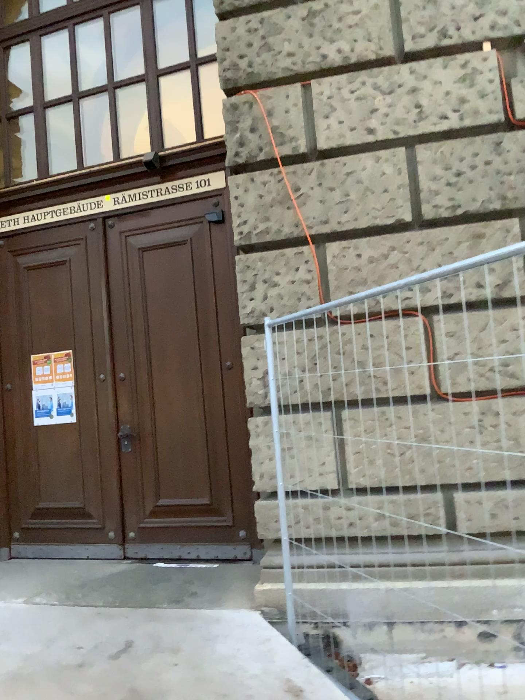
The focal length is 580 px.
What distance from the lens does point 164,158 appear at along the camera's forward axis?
4598mm

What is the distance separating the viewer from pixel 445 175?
11.1 feet

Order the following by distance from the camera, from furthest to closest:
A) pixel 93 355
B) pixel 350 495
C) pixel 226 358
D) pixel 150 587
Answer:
pixel 93 355
pixel 226 358
pixel 150 587
pixel 350 495

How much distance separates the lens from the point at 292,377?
3.19 m

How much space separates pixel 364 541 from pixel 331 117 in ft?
8.24

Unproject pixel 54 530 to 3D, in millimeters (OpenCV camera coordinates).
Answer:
(-1728, 1573, 4859)

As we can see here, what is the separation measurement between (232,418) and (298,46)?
8.48 ft

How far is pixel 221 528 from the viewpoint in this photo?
4418 millimetres

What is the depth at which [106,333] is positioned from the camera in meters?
4.78

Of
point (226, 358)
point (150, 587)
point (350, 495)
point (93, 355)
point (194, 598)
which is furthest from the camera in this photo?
point (93, 355)

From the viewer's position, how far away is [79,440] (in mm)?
4820

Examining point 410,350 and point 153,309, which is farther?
point 153,309

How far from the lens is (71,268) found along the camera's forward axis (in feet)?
16.1

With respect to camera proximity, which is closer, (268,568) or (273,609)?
(273,609)

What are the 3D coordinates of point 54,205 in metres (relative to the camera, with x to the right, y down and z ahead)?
(-1.77, -1.17, 4.97)

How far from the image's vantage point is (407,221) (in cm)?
338

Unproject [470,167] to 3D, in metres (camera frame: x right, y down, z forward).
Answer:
(1.21, -1.01, 3.35)

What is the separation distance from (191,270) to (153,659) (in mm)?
2698

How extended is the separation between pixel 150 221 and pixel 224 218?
2.21 ft

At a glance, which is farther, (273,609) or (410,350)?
(273,609)

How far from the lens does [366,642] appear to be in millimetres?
3023

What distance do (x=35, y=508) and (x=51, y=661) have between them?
2.15 m

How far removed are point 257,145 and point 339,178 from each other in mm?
559
